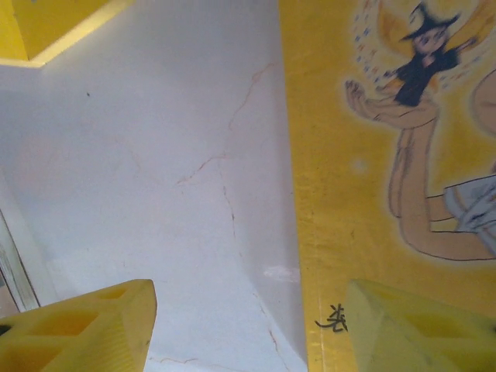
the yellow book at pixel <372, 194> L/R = right
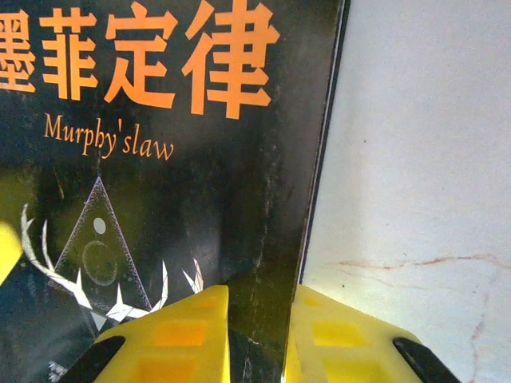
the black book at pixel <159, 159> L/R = left
